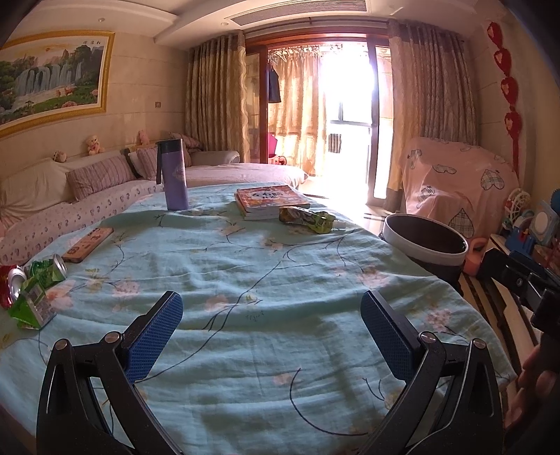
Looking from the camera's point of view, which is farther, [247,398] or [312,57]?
[312,57]

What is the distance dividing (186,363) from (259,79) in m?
2.92

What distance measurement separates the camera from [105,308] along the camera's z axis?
21.3 centimetres

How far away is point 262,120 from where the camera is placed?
246.1 cm

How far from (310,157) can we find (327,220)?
11.505 feet

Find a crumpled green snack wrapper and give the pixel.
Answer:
(308, 218)

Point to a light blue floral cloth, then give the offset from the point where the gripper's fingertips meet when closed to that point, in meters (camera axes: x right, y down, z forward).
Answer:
(266, 301), offset (-0.004, 0.051, 0.119)

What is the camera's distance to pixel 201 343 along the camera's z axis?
0.617 ft

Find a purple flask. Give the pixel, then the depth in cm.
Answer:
(174,174), 49.8 cm

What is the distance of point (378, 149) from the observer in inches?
80.27

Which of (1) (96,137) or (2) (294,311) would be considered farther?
(1) (96,137)

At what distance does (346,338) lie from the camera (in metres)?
0.19

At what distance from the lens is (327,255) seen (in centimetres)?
35.0

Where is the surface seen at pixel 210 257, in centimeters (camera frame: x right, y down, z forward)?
(-9.7, 4.5, 34.7)

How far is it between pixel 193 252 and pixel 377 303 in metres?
0.33

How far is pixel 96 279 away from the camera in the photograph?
26.6cm

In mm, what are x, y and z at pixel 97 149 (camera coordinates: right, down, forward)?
(-1811, -846, 1623)

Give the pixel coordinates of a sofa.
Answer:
(70, 210)

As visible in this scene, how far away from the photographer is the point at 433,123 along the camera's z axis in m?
1.48

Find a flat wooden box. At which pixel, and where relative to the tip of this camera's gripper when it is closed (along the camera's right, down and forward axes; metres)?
(89, 243), offset (-0.411, -0.003, 0.236)

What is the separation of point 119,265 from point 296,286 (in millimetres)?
302

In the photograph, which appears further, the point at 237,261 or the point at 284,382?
the point at 237,261
